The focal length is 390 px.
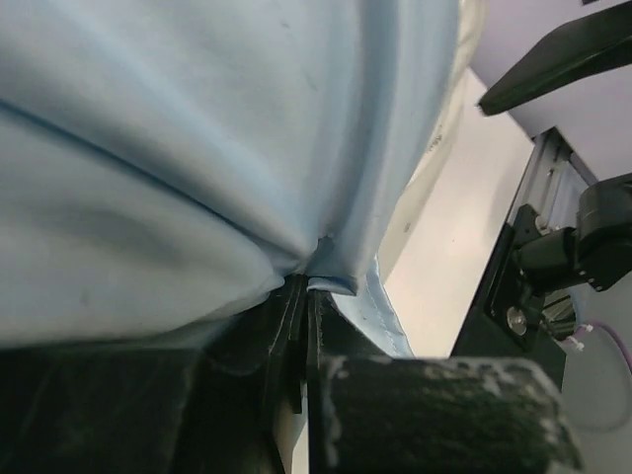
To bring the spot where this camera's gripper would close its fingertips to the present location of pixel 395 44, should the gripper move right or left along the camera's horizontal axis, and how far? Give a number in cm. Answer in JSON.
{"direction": "right", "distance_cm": 3.1}

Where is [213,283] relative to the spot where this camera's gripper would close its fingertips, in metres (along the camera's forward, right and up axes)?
(-0.048, -0.023, 0.005)

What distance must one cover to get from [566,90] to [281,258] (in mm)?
629

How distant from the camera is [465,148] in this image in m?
0.490

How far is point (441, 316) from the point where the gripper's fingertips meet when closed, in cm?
24.8

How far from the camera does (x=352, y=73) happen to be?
135 mm

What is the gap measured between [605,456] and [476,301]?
0.723 feet

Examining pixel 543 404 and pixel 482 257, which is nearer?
pixel 543 404

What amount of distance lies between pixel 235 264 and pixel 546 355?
429 mm

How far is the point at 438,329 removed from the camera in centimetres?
35.2

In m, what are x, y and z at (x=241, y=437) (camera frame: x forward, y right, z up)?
(0.052, -0.011, -0.027)

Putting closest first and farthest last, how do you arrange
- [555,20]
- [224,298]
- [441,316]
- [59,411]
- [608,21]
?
[59,411]
[224,298]
[608,21]
[441,316]
[555,20]

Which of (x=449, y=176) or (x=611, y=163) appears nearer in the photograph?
(x=449, y=176)

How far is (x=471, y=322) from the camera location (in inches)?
14.88

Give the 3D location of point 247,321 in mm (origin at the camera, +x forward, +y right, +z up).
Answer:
(97, -18, -20)

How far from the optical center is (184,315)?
0.316 feet

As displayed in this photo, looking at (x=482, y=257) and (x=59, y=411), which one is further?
(x=482, y=257)

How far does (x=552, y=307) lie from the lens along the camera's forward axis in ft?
1.493

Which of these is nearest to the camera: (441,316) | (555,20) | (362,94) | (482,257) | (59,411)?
(59,411)

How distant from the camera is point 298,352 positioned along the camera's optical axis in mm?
95

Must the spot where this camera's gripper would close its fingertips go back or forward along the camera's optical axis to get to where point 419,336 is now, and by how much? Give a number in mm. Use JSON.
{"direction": "forward", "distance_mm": 187}

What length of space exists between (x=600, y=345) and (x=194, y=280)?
55.6 cm

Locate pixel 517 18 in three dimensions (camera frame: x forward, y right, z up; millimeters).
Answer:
(543, 281, 316)

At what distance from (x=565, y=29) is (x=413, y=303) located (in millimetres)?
229

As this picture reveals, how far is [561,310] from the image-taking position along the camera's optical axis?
46.3cm

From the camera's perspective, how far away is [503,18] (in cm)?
55.2
